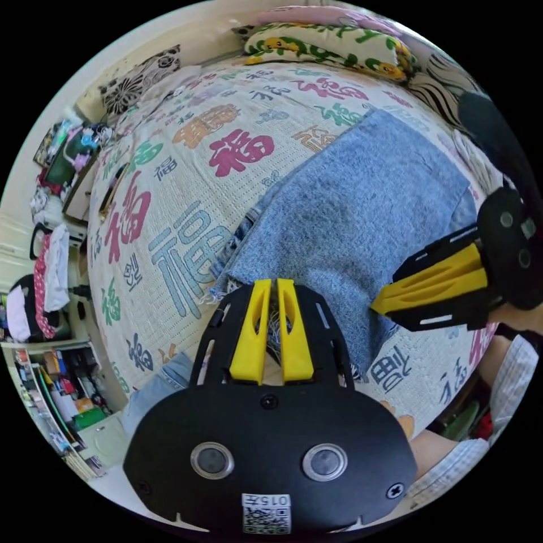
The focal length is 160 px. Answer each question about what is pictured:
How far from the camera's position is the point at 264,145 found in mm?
230

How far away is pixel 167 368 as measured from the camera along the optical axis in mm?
189

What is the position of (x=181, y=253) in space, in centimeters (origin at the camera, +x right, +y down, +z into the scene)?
(-14.6, -3.8, 22.7)

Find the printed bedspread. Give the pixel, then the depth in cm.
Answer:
[186, 169], 24.8 cm

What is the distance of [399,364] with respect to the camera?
171mm

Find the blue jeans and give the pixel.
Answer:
(350,209)

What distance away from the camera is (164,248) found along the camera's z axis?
232 mm

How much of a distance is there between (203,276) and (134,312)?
0.585ft

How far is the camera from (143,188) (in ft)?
0.858

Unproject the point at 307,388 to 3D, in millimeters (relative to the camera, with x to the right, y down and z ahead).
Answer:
(13, 42, 50)

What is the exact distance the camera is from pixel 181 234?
23.1 cm

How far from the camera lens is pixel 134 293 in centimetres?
23.4

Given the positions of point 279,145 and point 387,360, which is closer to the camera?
point 387,360

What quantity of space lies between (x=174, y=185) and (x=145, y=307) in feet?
0.783

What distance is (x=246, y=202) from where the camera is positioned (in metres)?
0.220

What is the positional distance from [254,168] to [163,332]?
0.310 meters

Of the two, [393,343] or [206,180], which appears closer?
[393,343]

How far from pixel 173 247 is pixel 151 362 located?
216 mm
